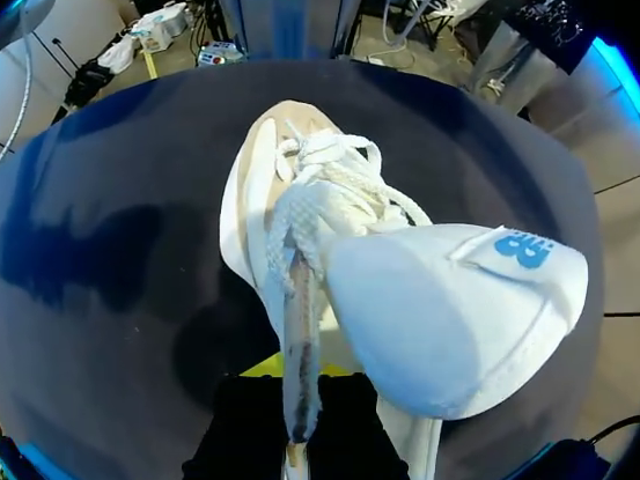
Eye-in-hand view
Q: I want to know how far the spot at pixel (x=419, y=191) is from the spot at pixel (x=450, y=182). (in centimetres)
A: 4.6
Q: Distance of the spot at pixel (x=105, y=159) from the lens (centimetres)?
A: 19.1
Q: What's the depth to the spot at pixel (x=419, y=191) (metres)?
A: 0.221
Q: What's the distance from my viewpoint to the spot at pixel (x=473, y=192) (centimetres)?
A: 23.2
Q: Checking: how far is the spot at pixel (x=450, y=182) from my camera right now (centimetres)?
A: 22.9
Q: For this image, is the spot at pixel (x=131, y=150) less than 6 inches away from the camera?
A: no
